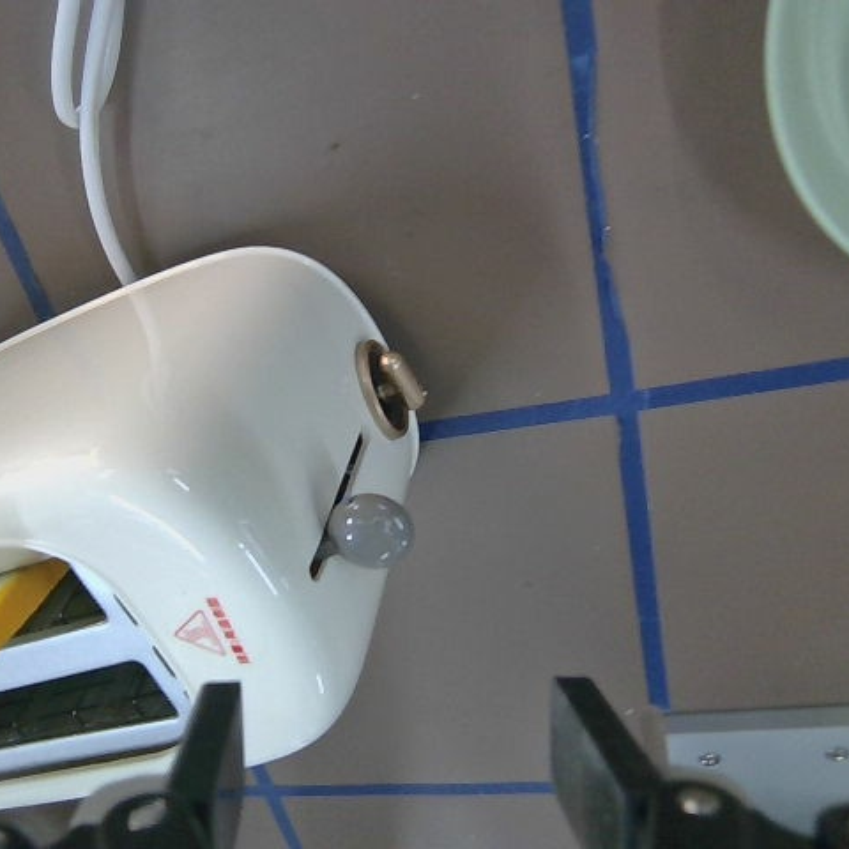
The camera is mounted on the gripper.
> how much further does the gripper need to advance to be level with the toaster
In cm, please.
7.2
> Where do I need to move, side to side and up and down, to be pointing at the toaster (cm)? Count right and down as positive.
[-5.9, -4.9]
